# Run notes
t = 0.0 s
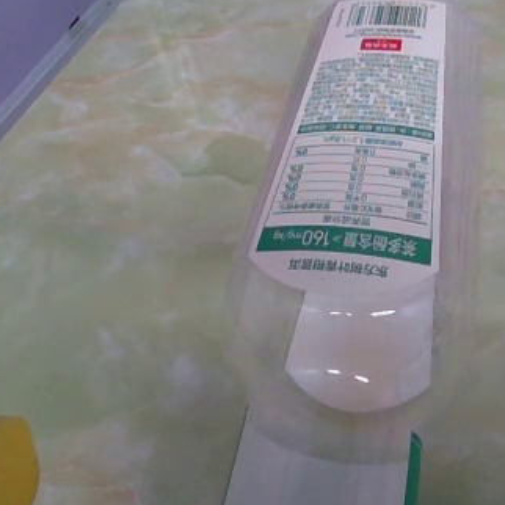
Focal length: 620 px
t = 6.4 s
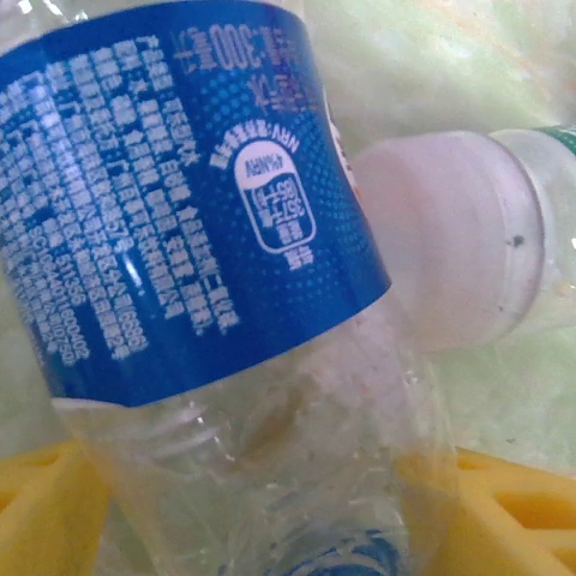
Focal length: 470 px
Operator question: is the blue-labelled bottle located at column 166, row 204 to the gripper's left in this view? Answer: Yes.
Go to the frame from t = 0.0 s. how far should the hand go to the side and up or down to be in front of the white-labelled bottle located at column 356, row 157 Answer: Right 0.1 inches, then up 0.4 inches.
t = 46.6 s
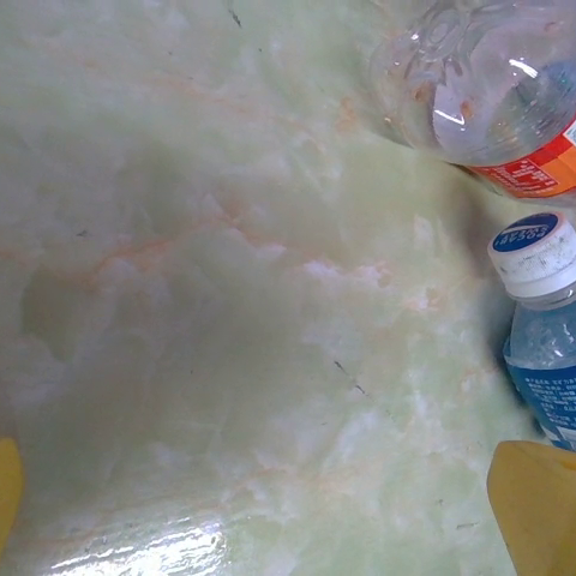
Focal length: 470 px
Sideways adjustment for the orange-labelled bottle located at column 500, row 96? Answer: Right 2.9 inches.
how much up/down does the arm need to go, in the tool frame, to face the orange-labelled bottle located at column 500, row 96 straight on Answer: Up 2.1 inches.
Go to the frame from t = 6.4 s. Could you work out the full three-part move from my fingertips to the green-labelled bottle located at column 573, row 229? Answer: Right 2.1 inches, then up 1.7 inches, then forward 0.3 inches.
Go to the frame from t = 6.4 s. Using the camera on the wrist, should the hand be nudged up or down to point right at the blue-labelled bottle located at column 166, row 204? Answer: Up.
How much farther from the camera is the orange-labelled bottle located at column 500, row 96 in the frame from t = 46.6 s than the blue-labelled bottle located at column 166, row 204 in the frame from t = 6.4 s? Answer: 3.2 inches.
